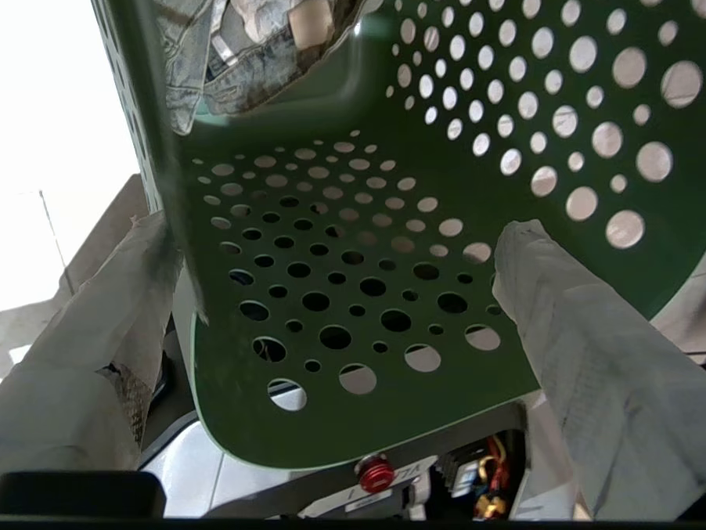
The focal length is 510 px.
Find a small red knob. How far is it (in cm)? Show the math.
Position in the image: (376, 474)
Edge pixels: (359, 482), (392, 465)
Size in the image = sqrt((392 - 359)^2 + (482 - 465)^2) = 37 px
True size: about 2.7 cm
Distance = focal length * true size / size in the image = 510 * 2.7 / 37 = 37.2 cm
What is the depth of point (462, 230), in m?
0.285
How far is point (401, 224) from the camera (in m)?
0.296
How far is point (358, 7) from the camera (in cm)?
36.7
